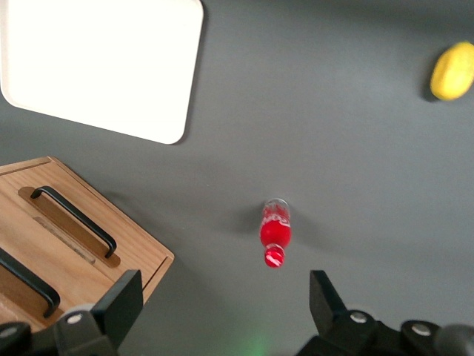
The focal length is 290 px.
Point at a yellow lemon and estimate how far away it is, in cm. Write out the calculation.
Position in the image: (452, 70)
Opposite edges: (451, 47), (451, 100)
Span in the image = 100 - 47 = 53 px
Physical span ≈ 8.3 cm
Distance = focal length * physical span / span in the image = 290 * 8.3 / 53 = 45.4 cm
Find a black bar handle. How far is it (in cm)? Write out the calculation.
Position in the image: (32, 280)
Opposite edges: (6, 252), (55, 310)
Span in the image = sqrt((55 - 6)^2 + (310 - 252)^2) = 76 px
Physical span ≈ 9.4 cm
Distance = focal length * physical span / span in the image = 290 * 9.4 / 76 = 35.9 cm
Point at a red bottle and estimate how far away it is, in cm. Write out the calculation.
Position in the image: (274, 233)
Opposite edges: (259, 233), (291, 233)
Span in the image = 291 - 259 = 32 px
Physical span ≈ 5.2 cm
Distance = focal length * physical span / span in the image = 290 * 5.2 / 32 = 47.1 cm
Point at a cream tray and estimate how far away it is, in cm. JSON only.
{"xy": [104, 67], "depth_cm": 53.8}
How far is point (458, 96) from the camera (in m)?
0.455
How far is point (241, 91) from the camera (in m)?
0.526
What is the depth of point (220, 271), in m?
0.639
